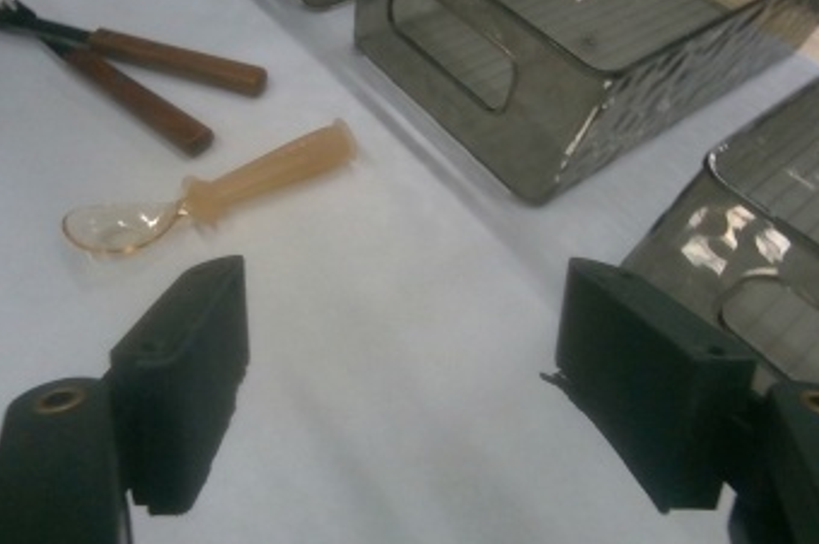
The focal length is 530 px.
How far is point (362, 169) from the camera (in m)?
0.253
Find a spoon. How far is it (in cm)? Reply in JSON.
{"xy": [116, 227], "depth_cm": 22.3}
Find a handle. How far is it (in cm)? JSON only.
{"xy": [227, 73], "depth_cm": 27.0}
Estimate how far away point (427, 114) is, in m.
0.277
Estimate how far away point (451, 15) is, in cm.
23.5
